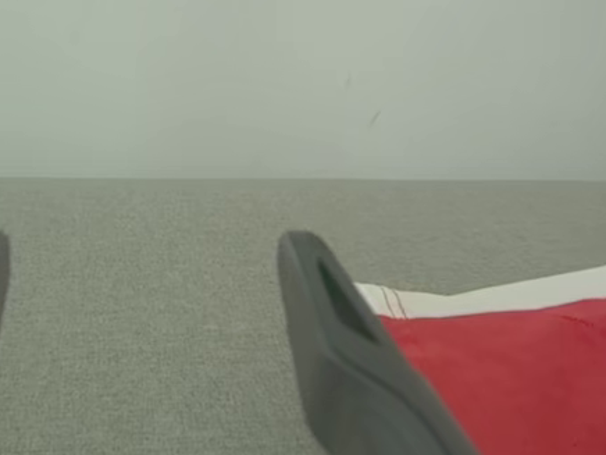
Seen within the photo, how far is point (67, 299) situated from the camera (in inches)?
12.21

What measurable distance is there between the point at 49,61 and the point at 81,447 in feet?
1.269

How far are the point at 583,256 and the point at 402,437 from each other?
392 millimetres

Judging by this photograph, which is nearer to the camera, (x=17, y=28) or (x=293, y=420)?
(x=293, y=420)

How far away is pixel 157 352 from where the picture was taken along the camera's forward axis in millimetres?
291

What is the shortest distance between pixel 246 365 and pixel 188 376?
2.7 centimetres

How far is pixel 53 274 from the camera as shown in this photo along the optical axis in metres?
0.327

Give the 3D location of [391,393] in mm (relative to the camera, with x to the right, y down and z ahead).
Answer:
(9, 19, 80)

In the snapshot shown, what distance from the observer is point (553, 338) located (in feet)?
0.873

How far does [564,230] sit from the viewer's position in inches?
18.65

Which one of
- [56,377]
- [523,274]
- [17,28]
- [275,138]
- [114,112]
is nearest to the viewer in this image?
[56,377]

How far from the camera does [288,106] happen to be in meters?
0.615

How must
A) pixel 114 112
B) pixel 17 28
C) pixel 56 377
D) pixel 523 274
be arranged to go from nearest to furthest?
pixel 56 377
pixel 523 274
pixel 17 28
pixel 114 112

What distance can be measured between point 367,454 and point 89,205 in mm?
357

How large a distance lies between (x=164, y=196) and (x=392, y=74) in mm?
287

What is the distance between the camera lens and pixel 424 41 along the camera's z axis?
0.628 metres

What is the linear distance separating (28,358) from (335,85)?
16.54 inches

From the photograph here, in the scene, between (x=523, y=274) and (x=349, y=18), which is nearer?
(x=523, y=274)

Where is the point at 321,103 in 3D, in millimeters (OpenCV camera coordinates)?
(14, -112, 624)

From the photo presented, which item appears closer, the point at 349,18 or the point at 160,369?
the point at 160,369

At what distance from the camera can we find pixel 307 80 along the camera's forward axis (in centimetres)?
61.0

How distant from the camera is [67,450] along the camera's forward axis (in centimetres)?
23.7

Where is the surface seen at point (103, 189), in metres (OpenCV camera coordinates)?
(-0.132, -0.026, 0.430)
